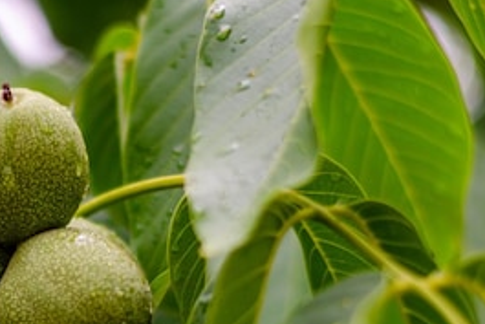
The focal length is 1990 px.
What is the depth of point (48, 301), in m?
0.553
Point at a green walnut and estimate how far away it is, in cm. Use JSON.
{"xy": [75, 306], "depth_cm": 55.1}
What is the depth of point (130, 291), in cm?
55.7
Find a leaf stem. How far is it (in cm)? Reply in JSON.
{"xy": [130, 193], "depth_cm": 60.9}
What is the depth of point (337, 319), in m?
0.450
